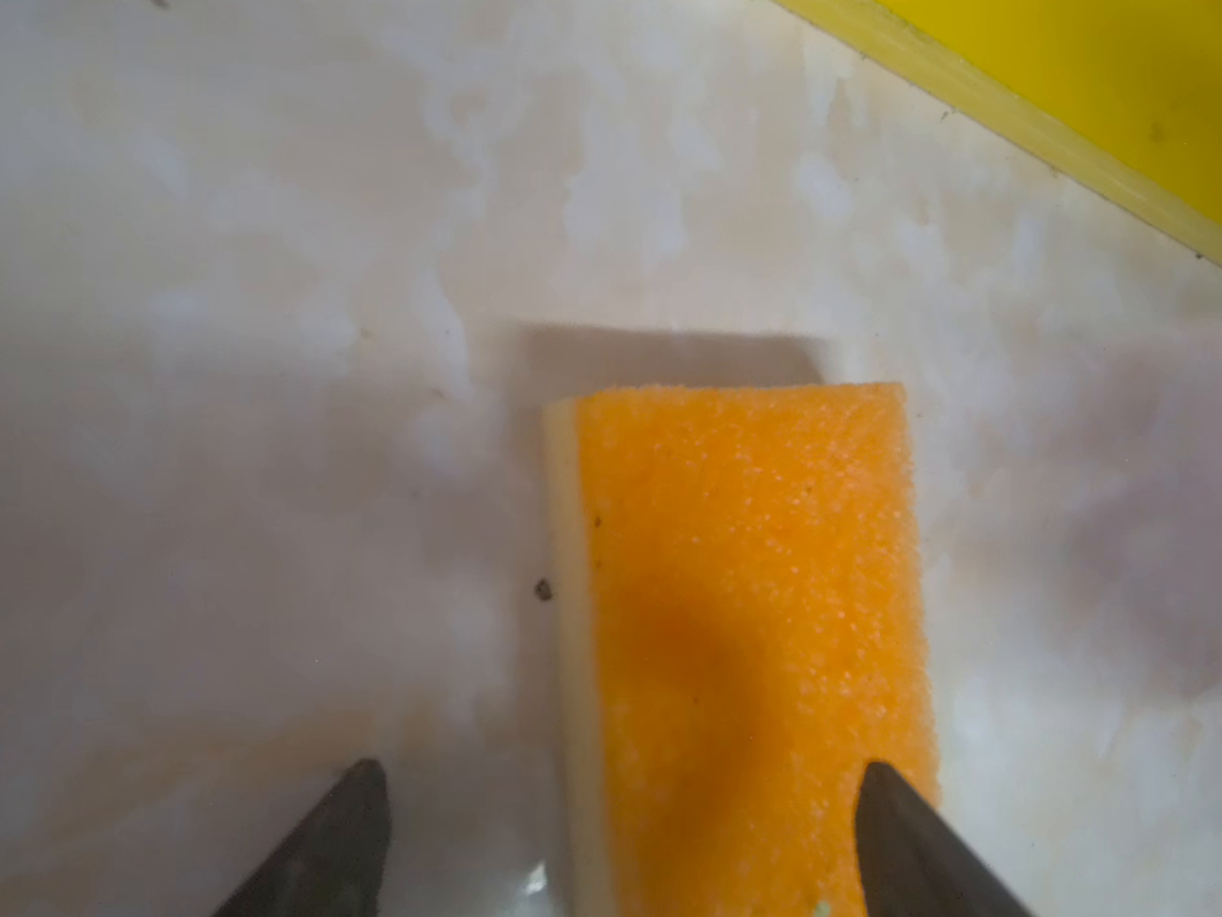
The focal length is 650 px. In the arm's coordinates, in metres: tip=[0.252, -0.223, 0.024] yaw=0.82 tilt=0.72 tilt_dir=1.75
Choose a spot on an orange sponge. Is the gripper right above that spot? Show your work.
Orange sponge: at (733, 527)
Going straight down, the gripper lands at: (595, 789)
Gap right in the picture ~ 0.023 m
Gap up in the picture ~ 0.037 m
Picture right, in the arm's axes = (cos(yaw), sin(yaw)) = (cos(0.82), sin(0.82)) = (0.682, 0.731)
Picture up, in the arm's axes = (-sin(yaw), cos(yaw)) = (-0.731, 0.682)
Move = gap right * picture right + gap up * picture up = 0.023 * (0.682, 0.731) + 0.037 * (-0.731, 0.682) = (-0.011, 0.042) m
Target = tip + move = (0.252, -0.223) + (-0.011, 0.042) = (0.241, -0.181) m
Distance to move = sqrt((-0.011)**2 + 0.042**2) = 0.043 m
Lined up (within 0.02 m)? 0.043 >= 0.02, so no
